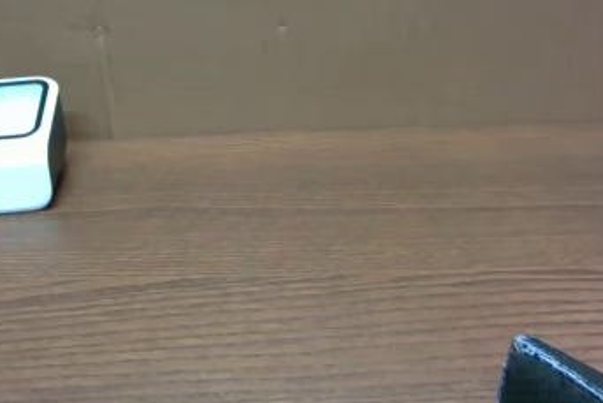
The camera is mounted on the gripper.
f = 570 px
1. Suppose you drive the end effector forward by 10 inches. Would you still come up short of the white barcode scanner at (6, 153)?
yes
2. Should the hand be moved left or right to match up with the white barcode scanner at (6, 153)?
Should be left.
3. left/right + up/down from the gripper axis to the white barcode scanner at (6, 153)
Shift 7.4 inches to the left and 5.0 inches down.
